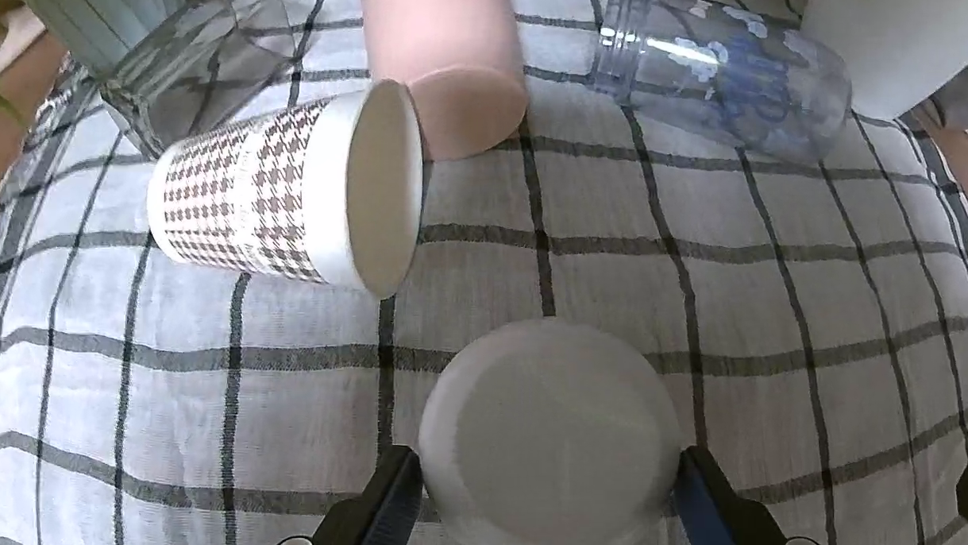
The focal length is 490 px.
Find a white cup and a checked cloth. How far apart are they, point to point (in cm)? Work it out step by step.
White cup: at (547, 445), depth ≈ 9.9 cm
Checked cloth: at (789, 284), depth ≈ 20.5 cm
Gap across the image ≈ 12.0 cm
Depth gap = 20.5 − 9.9 = 10.6 cm
Total distance = √(gap across the image² + depth gap²) = √(12.0² + 10.6²) = 16.0 cm
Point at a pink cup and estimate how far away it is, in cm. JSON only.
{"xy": [441, 42], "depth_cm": 15.5}
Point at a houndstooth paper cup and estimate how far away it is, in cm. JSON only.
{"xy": [291, 192], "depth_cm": 11.9}
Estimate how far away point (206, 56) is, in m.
0.164
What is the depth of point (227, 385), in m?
0.152
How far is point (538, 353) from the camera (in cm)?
10.7
